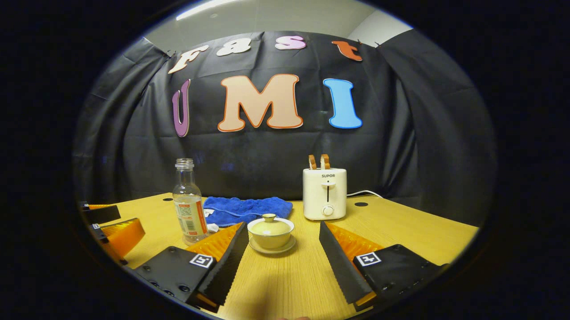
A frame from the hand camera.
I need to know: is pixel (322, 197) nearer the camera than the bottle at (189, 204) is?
No.

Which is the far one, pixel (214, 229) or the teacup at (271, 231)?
Pixel (214, 229).

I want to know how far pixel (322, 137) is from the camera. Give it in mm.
About 614 mm.

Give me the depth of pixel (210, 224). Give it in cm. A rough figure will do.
About 32 cm.

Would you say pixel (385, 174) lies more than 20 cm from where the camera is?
Yes.

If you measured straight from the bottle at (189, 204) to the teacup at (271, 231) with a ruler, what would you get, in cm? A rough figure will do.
About 17 cm.

